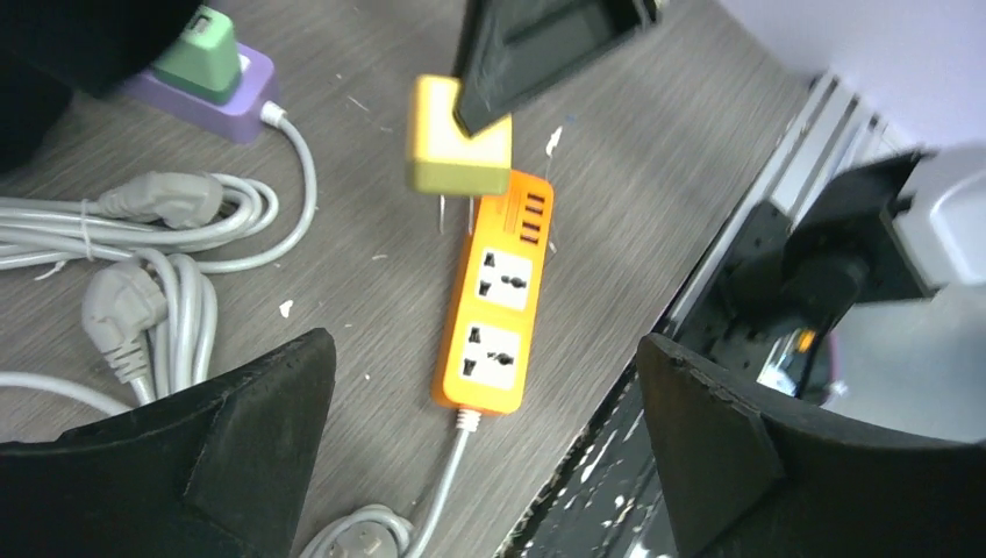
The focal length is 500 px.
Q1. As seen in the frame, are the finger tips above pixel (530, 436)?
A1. Yes.

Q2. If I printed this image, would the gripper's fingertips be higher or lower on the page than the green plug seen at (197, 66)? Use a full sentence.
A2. In the image, the gripper's fingertips appear lower than the green plug seen at (197, 66).

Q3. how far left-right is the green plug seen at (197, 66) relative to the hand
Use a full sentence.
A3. The side-to-side move that centers the gripper on the green plug seen at (197, 66) is 15.3 centimetres to the left.

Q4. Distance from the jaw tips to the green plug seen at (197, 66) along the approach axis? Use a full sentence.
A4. The forward offset of the green plug seen at (197, 66) from the gripper's fingertips along the tool axis is 17.2 centimetres.

